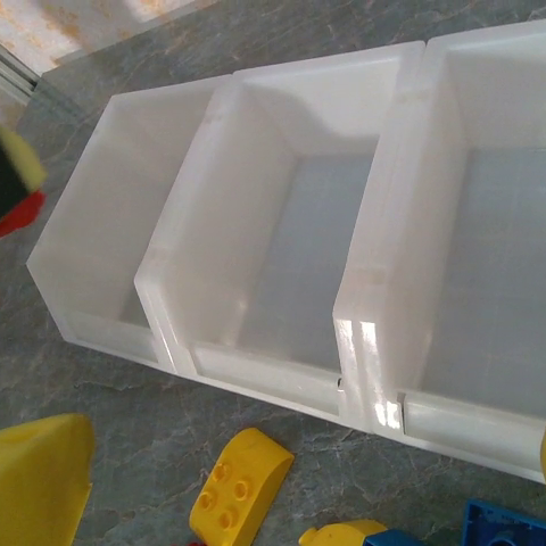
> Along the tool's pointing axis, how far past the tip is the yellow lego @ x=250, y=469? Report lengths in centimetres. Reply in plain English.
The approach-axis offset between the TCP and the yellow lego @ x=250, y=469 is 9.3 centimetres.
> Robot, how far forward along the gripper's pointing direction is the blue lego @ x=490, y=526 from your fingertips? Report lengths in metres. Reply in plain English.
Only counting the approach direction, the blue lego @ x=490, y=526 is forward of the fingertip plane by 0.044 metres.
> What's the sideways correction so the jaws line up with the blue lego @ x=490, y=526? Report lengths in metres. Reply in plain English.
Lining my fingers up with the blue lego @ x=490, y=526 takes a sideways move of 0.068 metres right.
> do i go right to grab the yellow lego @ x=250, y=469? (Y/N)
N
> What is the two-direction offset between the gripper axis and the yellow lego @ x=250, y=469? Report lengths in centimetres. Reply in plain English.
In the tool frame, pointing the fingers straight at the yellow lego @ x=250, y=469 calls for a shift of 3.5 centimetres left and 12.2 centimetres down.
